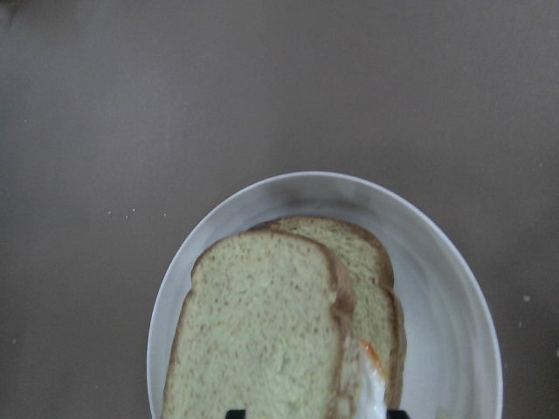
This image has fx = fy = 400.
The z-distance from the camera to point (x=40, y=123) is 40.2 cm.
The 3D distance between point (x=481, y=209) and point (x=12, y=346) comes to 38.4 cm.
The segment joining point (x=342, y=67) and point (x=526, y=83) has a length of 10.3 cm.
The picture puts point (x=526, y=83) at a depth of 20.3 cm.
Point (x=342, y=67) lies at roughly 25.5 cm from the camera.
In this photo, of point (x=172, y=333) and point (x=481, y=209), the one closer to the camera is point (x=481, y=209).
